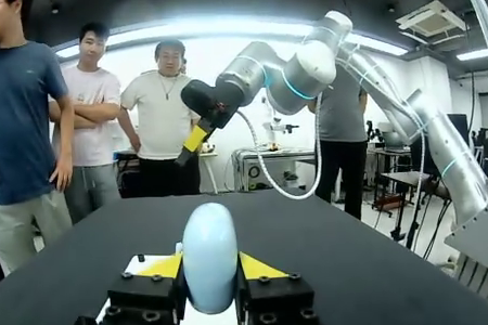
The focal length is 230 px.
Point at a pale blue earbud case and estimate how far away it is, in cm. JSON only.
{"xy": [209, 265], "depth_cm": 9.0}
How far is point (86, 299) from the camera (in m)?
0.237
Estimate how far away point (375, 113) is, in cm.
305.0
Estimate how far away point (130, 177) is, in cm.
286.2
